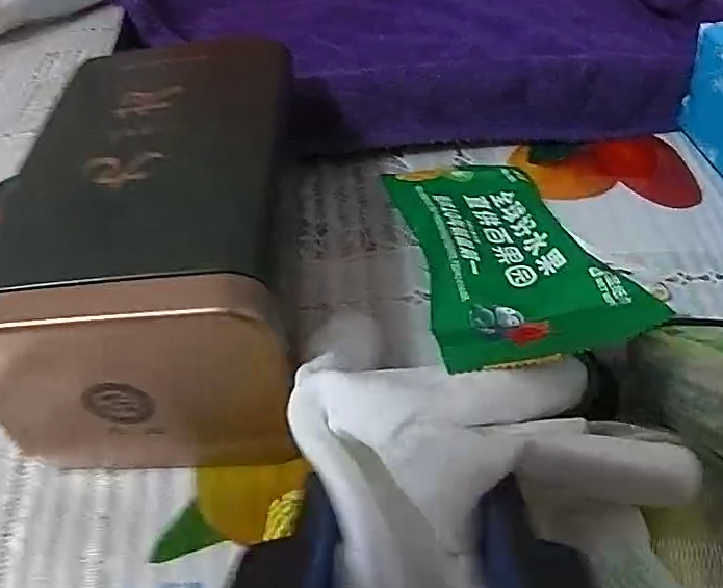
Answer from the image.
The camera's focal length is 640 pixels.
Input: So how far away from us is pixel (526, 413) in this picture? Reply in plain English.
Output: Roughly 123 mm from the viewpoint.
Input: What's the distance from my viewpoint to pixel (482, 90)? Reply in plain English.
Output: Maybe 235 mm.
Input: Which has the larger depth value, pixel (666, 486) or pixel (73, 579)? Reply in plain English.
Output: I'd go with pixel (73, 579).
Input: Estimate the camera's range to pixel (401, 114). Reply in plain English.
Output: Approximately 235 mm.
